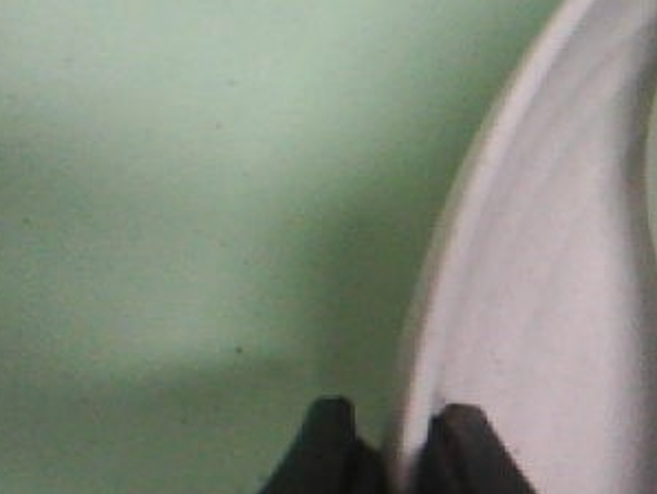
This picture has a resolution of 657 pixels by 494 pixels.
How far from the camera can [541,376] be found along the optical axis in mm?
157

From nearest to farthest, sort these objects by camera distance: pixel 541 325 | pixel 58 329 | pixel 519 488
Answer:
pixel 519 488 → pixel 58 329 → pixel 541 325

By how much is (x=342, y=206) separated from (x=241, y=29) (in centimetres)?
2.9

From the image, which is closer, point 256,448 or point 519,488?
point 519,488

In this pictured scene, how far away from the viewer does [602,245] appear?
165 millimetres

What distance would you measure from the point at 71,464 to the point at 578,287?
0.077m

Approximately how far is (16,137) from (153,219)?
0.065 ft

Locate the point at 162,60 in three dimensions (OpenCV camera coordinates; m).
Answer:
(-0.023, -0.026, 0.150)

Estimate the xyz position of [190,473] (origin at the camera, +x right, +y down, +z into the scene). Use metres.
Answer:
(-0.018, 0.029, 0.141)

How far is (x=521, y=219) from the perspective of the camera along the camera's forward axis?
154mm

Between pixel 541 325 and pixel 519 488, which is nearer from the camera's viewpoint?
pixel 519 488

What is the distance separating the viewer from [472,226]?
0.127 metres

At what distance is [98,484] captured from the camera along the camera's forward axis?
0.136 meters

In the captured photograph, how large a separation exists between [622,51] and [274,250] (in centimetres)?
6.2

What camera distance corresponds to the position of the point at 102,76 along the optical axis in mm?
146

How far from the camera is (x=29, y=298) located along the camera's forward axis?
136 mm

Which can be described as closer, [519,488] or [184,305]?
[519,488]

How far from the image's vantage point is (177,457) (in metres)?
0.141

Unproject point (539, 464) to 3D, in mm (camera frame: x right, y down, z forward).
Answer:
(30, 31, 154)

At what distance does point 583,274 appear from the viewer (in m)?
0.162

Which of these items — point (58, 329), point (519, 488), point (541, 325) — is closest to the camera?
point (519, 488)

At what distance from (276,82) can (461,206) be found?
43mm

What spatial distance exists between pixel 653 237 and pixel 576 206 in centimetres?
1.6
